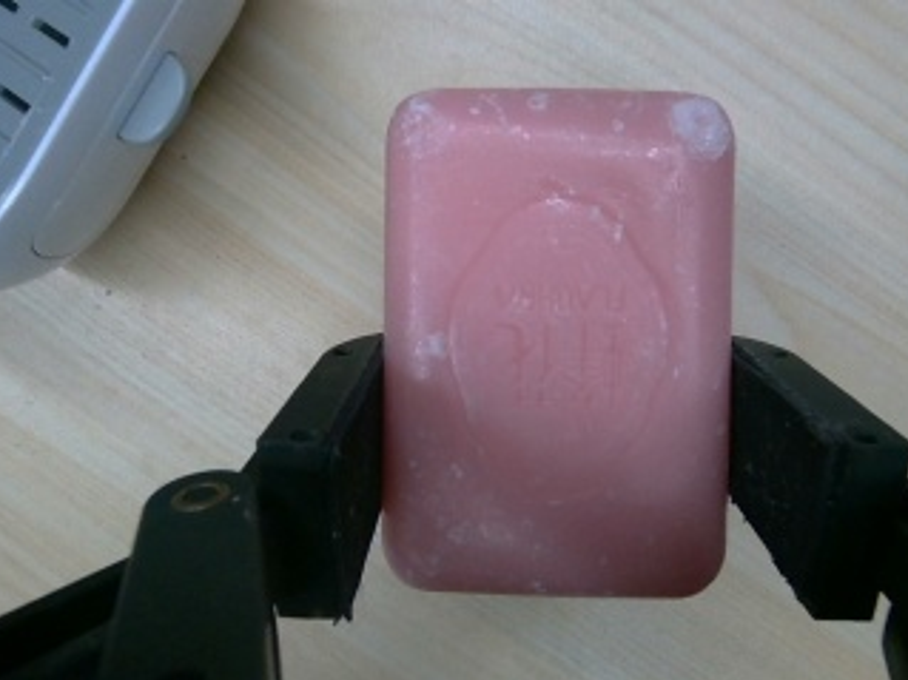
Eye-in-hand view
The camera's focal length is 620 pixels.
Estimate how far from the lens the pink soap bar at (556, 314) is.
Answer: approximately 8.5 centimetres
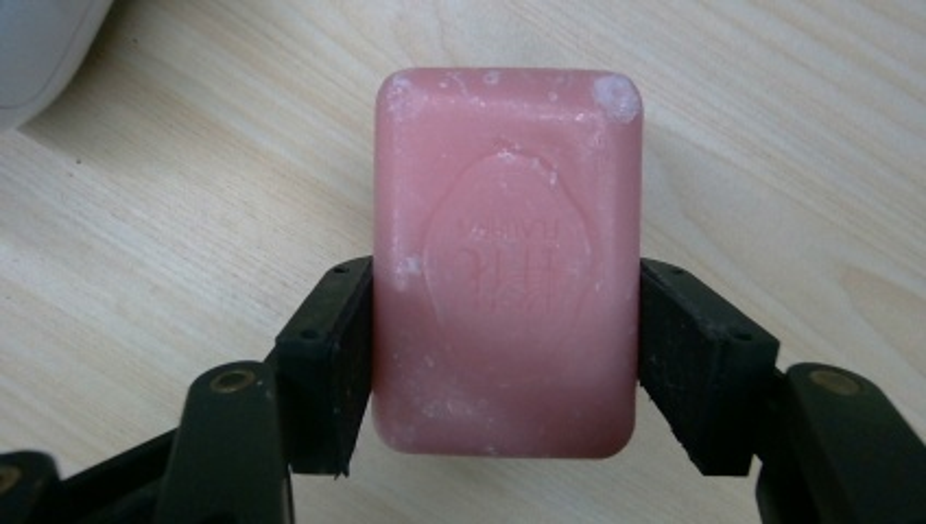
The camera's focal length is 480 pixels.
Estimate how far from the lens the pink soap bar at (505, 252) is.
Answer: approximately 8.5 centimetres
